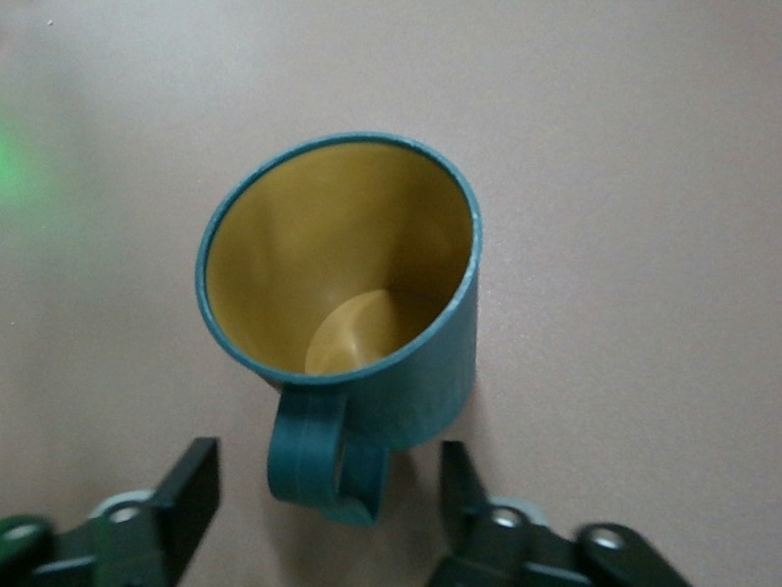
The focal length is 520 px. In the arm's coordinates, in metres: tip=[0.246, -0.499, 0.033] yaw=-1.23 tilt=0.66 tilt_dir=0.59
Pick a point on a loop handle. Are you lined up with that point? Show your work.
Loop handle: at (325, 465)
Going straight down, the gripper lands at: (329, 479)
Error right in the image ≈ 0.010 m
Error up in the image ≈ -0.006 m, ignoring height (the point only appears above the landing spot because of the viewpoint)
Image right, in the arm's axes = (cos(yaw), sin(yaw)) = (cos(-1.23), sin(-1.23)) = (0.334, -0.942)
Image up, in the arm's axes = (-sin(yaw), cos(yaw)) = (0.942, 0.334)
Move = error right * image right + error up * image up = 0.010 * (0.334, -0.942) + (-0.006) * (0.942, 0.334) = (-0.002, -0.011) m
New position = tip + move = (0.246, -0.499) + (-0.002, -0.011) = (0.244, -0.510) m
Length of the move = sqrt((-0.002)^2 + (-0.011)^2) = 0.011 m
Lined up (within 0.02 m)? 0.011 < 0.02, so yes
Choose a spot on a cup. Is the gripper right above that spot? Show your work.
Cup: at (338, 286)
Going straight down, the gripper lands at: (329, 479)
Error right in the image ≈ -0.002 m
Error up in the image ≈ 0.084 m
Image right, in the arm's axes = (cos(yaw), sin(yaw)) = (cos(-1.23), sin(-1.23)) = (0.334, -0.942)
Image up, in the arm's axes = (-sin(yaw), cos(yaw)) = (0.942, 0.334)
Move = error right * image right + error up * image up = -0.002 * (0.334, -0.942) + 0.084 * (0.942, 0.334) = (0.078, 0.030) m
New position = tip + move = (0.246, -0.499) + (0.078, 0.030) = (0.324, -0.469) m
Length of the move = sqrt(0.078^2 + 0.030^2) = 0.084 m
Lined up (within 0.02 m)? 0.084 >= 0.02, so no
